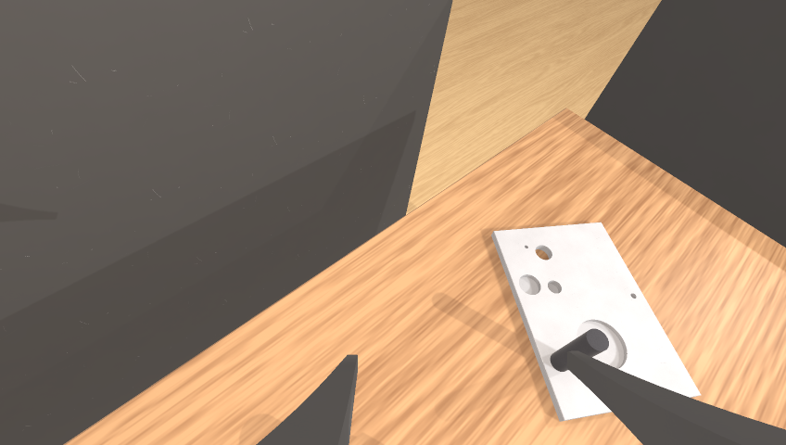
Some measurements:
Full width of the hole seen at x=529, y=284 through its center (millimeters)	25
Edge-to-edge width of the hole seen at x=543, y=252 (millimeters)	20
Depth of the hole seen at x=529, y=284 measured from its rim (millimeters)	6
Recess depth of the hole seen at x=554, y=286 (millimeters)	8
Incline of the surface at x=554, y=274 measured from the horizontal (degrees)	0
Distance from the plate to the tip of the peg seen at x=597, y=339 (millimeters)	69
